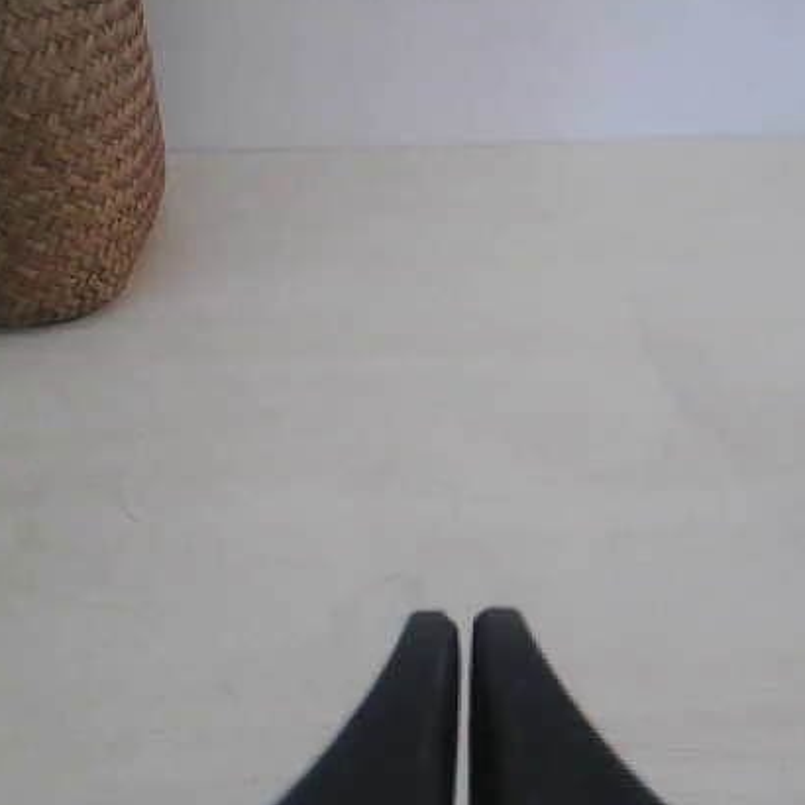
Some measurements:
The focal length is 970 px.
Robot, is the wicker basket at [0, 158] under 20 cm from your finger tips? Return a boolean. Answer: false
